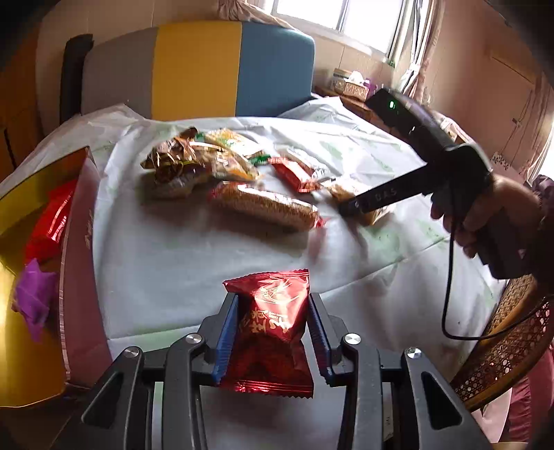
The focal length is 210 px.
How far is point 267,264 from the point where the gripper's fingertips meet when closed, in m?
0.043

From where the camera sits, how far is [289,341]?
0.303ft

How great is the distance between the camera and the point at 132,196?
19.4 cm

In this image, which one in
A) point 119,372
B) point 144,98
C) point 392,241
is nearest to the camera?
point 119,372

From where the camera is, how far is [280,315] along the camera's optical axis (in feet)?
0.330

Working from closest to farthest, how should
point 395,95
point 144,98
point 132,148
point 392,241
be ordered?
point 395,95, point 392,241, point 132,148, point 144,98

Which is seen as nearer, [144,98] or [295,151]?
[295,151]

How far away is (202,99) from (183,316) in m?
0.926

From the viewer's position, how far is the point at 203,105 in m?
0.749

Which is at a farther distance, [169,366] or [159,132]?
[159,132]

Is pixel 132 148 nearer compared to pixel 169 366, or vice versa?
pixel 169 366

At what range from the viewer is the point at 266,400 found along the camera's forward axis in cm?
10.2

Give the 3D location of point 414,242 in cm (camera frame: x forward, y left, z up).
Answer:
(23.1, -18.4, -0.1)

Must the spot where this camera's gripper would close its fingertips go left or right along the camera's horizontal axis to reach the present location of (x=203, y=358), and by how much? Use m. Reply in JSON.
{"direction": "left", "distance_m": 0.026}

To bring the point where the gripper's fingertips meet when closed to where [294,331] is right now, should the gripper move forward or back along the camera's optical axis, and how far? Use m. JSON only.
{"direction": "back", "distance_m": 0.033}

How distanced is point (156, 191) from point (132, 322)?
129 mm

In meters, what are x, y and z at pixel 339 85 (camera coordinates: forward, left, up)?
(0.962, -0.396, 0.924)

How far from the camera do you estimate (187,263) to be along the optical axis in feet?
0.510

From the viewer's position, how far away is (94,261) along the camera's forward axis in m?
0.135

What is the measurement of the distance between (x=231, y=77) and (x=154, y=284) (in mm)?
935

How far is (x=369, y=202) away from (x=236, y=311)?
15.0 centimetres

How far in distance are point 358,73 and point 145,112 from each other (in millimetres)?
1157

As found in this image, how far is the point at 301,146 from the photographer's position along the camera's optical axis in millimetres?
347

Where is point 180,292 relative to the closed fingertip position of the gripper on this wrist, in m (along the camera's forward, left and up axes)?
(0.008, 0.065, -0.001)

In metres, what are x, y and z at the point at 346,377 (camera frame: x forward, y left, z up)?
(0.063, -0.027, -0.050)

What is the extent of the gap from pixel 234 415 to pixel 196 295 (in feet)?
0.280

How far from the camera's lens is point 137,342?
107mm
